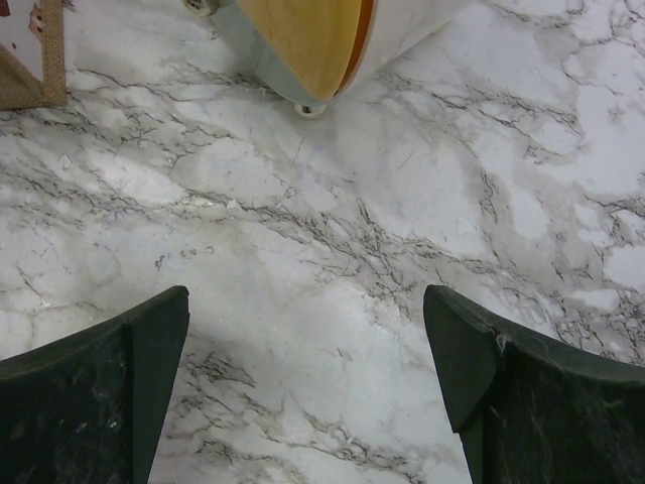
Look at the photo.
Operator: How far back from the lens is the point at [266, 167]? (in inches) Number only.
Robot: 11.7
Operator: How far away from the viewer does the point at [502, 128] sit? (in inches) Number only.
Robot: 12.6
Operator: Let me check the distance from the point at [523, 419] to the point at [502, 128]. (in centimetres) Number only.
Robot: 29.3
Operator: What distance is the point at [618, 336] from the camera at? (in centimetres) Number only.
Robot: 31.3
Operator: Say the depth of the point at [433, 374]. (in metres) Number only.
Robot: 0.294
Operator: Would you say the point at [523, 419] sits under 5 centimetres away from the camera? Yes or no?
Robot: No.
